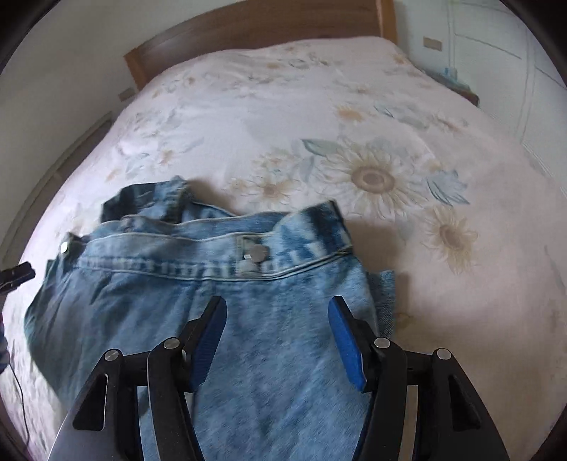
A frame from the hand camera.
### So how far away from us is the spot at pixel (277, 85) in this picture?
about 21.5 in

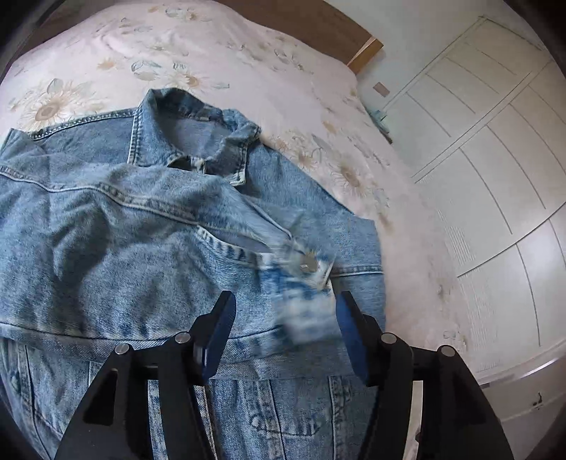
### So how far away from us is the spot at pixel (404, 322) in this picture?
about 11.5 in

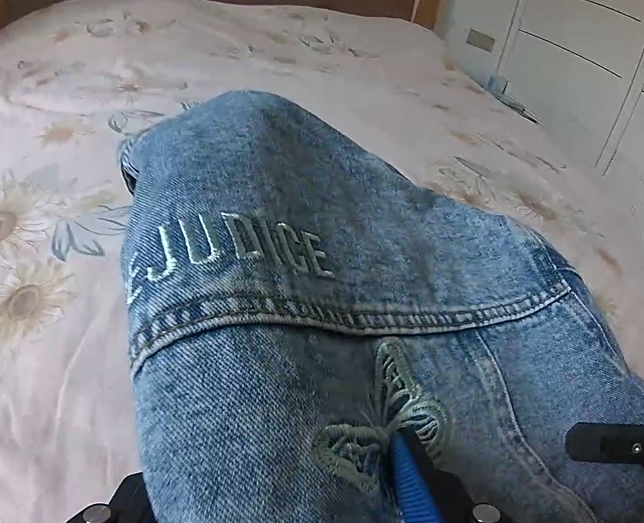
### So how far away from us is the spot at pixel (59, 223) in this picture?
about 8.5 in

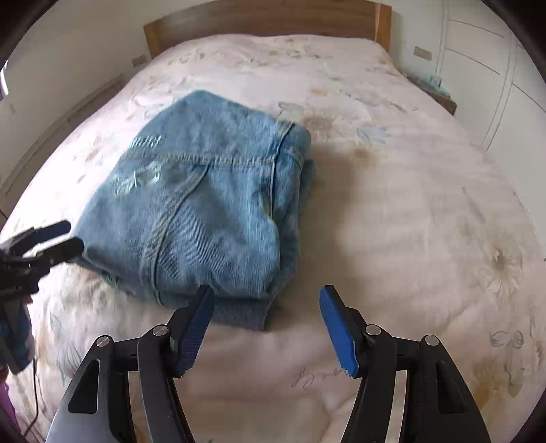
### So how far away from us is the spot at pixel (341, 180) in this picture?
about 9.7 in

